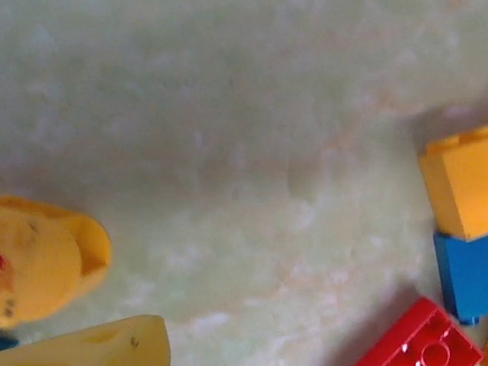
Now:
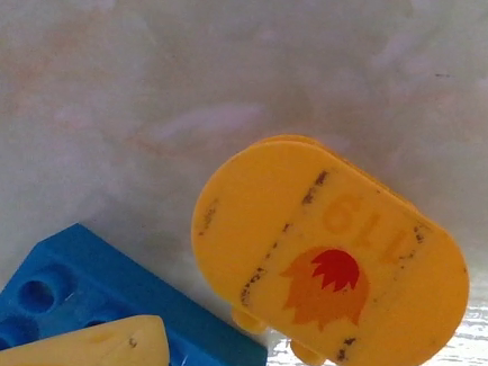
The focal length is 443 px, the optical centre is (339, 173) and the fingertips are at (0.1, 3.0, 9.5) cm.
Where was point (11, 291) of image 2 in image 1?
out of view
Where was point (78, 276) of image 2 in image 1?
out of view
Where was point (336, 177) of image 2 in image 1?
out of view
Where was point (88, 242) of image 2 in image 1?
out of view
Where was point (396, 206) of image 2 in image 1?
[14, 215]
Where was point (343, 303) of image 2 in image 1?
out of view
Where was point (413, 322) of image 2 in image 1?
[47, 279]
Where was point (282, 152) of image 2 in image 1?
out of view
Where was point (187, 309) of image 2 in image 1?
out of view
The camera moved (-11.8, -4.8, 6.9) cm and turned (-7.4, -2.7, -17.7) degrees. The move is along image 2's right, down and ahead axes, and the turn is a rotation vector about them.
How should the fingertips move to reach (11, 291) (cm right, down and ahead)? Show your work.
Same point in image 1: out of view, so can't triangulate
Depth ≈ 9.8 cm
Right of the camera = (x - centre x) * depth / focal length = (11 - 339) * 9.8 / 443 = -7.3 cm
Down from the camera = (y - centre y) * depth / focal length = (291 - 173) * 9.8 / 443 = 2.6 cm
From the fingertips = (right, down, depth) - fingertips = (-7.3, 2.6, 9.8) - (0.1, 3.0, 9.5) = (-7.4, -0.4, 0.3) cm
Between the fingers? no
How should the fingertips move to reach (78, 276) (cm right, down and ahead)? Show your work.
Same point in image 1: out of view, so can't triangulate
Depth ≈ 10.2 cm
Right of the camera = (x - centre x) * depth / focal length = (78 - 339) * 10.2 / 443 = -6.0 cm
Down from the camera = (y - centre y) * depth / focal length = (276 - 173) * 10.2 / 443 = 2.4 cm
From the fingertips = (right, down, depth) - fingertips = (-6.0, 2.4, 10.2) - (0.1, 3.0, 9.5) = (-6.1, -0.6, 0.7) cm
Between the fingers? no
